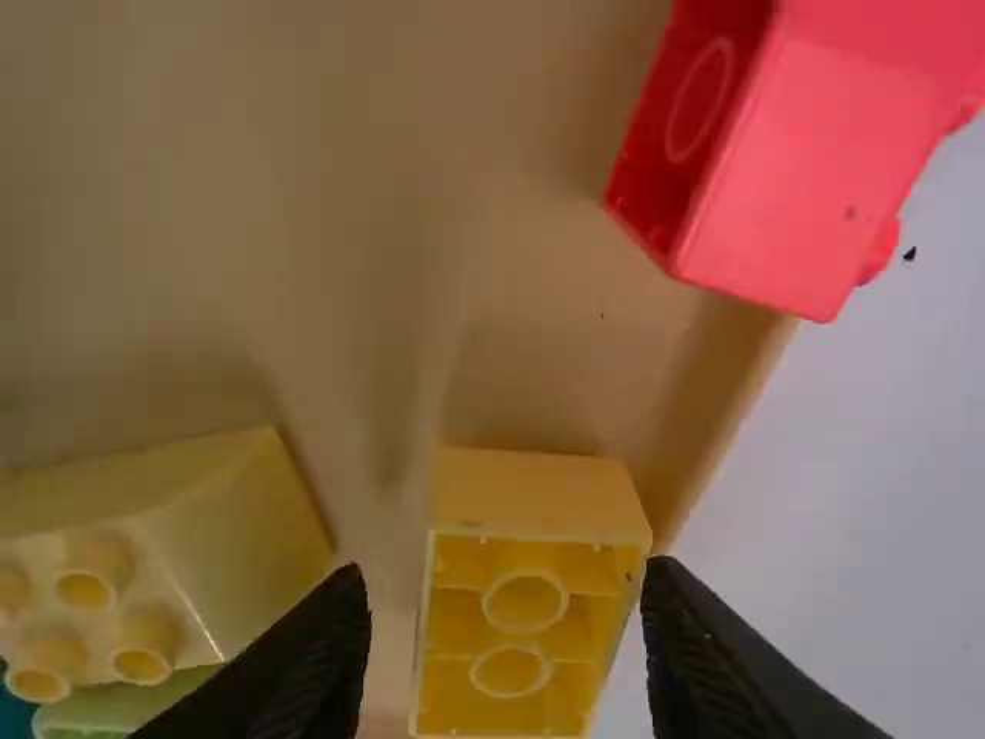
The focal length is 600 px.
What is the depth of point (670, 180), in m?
0.063
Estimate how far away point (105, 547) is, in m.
0.085
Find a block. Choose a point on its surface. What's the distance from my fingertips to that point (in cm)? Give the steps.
Where the fingertips would meet: at (508, 593), depth ≈ 9.5 cm
Block: at (151, 561), depth ≈ 8.7 cm
Ahead = object depth - fingertip depth = 8.7 - 9.5 = -0.8 cm
Right of the fingertips ≈ -5.2 cm
Down from the fingertips ≈ -0.7 cm
Total distance = √(ahead² + right² + down²) = √((-0.8)² + (-5.2)² + (-0.7)²) = 5.3 cm
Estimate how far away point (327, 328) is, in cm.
9.3
